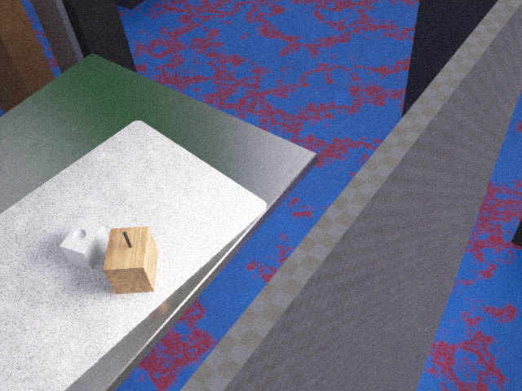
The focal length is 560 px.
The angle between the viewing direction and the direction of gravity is 41°.
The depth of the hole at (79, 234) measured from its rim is 11 millimeters.
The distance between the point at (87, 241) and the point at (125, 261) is 104 millimeters.
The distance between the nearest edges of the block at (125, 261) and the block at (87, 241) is 32 millimeters.
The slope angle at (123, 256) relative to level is 0°.
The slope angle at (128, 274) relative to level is 90°.
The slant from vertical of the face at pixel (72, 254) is 1°.
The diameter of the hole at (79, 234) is 24 millimeters.
